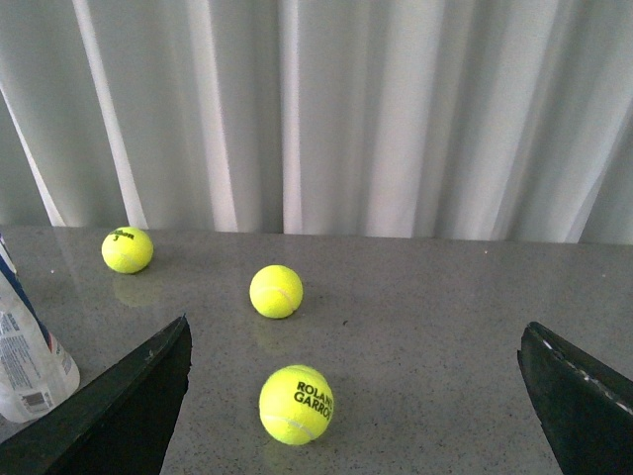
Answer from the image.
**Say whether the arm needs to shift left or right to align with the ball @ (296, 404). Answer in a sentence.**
To bring the tool in line with the ball @ (296, 404), nudge it left.

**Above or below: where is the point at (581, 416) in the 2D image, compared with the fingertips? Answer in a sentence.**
In the 2D image, the point at (581, 416) is below the fingertips.

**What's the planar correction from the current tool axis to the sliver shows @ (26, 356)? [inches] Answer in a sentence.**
In the gripper's own frame, pointing the fingers straight at the sliver shows @ (26, 356) calls for a shift of 10.1 in to the left and 7.1 in down.

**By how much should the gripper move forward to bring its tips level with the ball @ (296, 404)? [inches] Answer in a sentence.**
In the gripper's forward direction, the gap from the tips to the ball @ (296, 404) measures 5.6 in.

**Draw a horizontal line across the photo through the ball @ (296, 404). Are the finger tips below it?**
No.

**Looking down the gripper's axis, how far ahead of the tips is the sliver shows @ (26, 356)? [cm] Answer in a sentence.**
Ignoring sideways offset, the sliver shows @ (26, 356) is ahead of the fingertips along the gripper's pointing direction by 16.2 cm.

